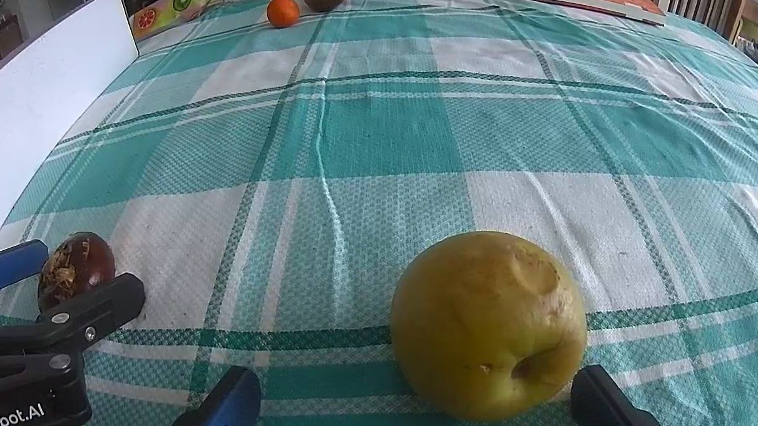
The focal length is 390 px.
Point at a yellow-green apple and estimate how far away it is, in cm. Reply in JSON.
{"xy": [489, 325], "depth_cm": 7.9}
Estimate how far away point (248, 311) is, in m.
0.13
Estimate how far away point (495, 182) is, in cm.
16.4
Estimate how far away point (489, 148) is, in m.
0.18
